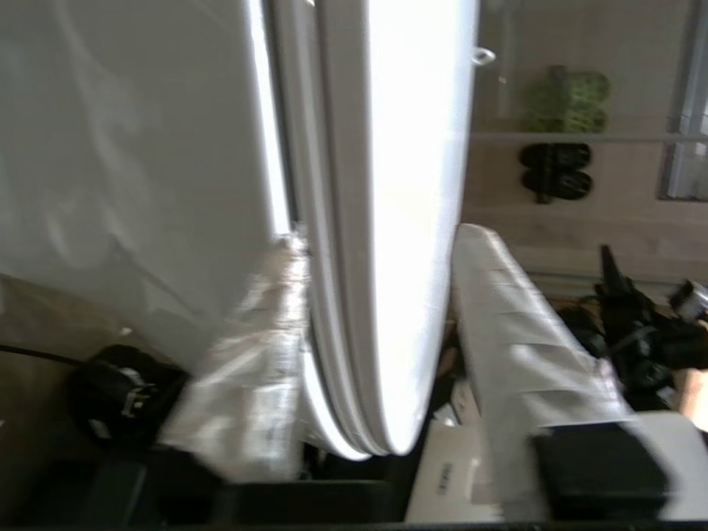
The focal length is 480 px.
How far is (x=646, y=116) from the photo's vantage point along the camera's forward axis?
1.518 m

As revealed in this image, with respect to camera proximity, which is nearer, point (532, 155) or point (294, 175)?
point (294, 175)

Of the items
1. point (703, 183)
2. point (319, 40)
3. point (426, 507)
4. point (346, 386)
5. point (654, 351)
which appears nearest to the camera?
point (319, 40)

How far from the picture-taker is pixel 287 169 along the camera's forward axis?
7.96 inches

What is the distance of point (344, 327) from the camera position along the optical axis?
0.798 feet

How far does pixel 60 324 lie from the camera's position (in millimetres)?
565

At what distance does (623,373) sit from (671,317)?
0.099 meters

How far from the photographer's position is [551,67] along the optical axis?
1570 mm

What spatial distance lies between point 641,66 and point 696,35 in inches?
6.32

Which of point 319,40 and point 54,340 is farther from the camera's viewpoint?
point 54,340

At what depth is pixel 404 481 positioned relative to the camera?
0.500m

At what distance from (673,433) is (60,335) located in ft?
2.155

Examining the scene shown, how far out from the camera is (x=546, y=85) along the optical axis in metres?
1.587

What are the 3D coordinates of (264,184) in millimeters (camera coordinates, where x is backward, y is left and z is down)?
(-200, 38, -34)

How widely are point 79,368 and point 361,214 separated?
1.647ft

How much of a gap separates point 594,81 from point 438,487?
1.496 metres

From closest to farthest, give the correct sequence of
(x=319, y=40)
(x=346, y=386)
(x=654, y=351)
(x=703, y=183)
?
(x=319, y=40)
(x=346, y=386)
(x=654, y=351)
(x=703, y=183)

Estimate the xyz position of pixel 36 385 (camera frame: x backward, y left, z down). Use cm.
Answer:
(-53.8, 37.4, 14.2)

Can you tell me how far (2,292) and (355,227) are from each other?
492 mm

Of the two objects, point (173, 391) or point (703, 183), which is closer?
point (173, 391)

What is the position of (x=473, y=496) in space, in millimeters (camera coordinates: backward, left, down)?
(-457, -116, 225)

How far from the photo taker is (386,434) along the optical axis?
0.297 metres

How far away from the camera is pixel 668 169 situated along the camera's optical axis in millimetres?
1565
